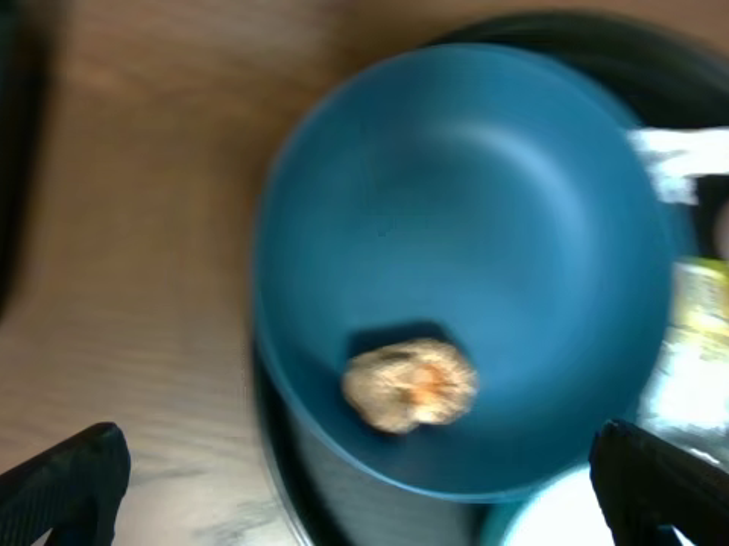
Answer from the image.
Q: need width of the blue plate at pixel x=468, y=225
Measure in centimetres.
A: 19.7 cm
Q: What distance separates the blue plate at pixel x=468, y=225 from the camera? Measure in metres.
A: 0.269 m
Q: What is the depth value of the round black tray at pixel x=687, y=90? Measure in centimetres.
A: 29.5 cm
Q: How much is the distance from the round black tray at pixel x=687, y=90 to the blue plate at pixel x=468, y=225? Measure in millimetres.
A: 164 mm
